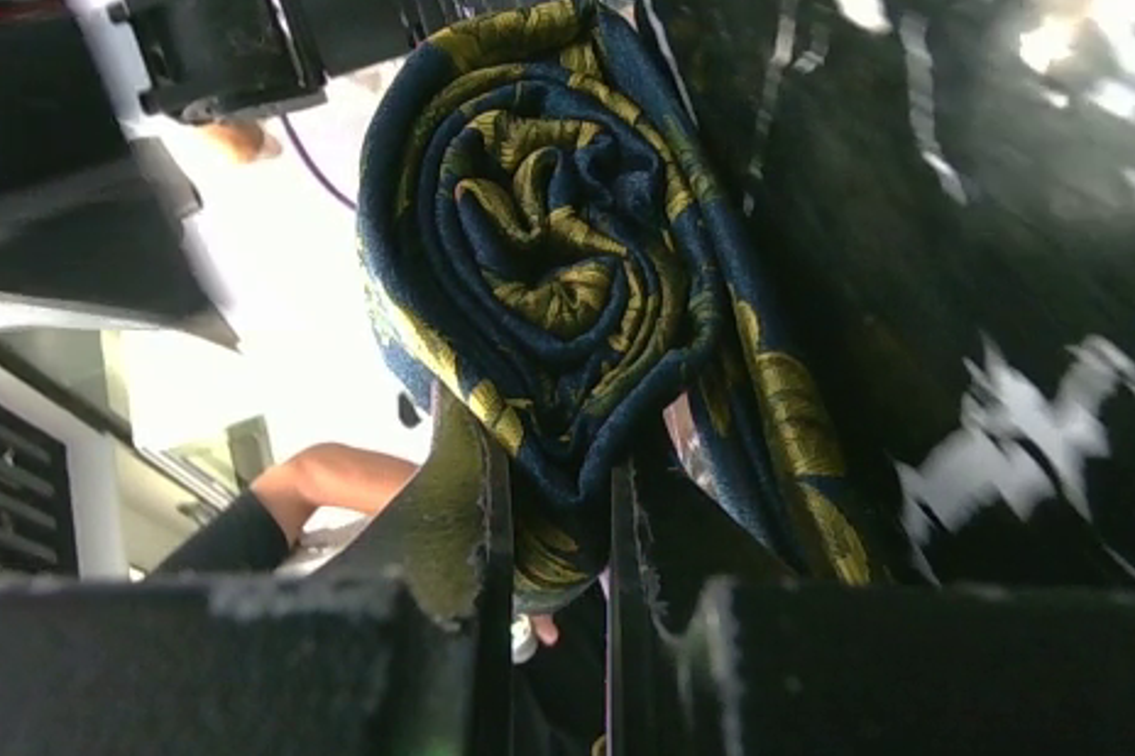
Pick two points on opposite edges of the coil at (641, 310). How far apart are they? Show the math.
Physical size ≈ 4.1 cm
Edges: (453, 395), (757, 259)
Apparent size = sqrt((757 - 453)^2 + (395 - 259)^2) = 333 px
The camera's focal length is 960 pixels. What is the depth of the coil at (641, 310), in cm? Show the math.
Depth = focal length * physical size / apparent size = 960 * 4.1 / 333 = 11.8 cm
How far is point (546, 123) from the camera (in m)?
0.14
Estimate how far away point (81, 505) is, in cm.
367.2
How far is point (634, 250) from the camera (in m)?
0.13
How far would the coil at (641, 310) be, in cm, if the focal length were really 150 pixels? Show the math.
Depth = focal length * physical size / apparent size = 150 * 4.1 / 333 = 1.8 cm
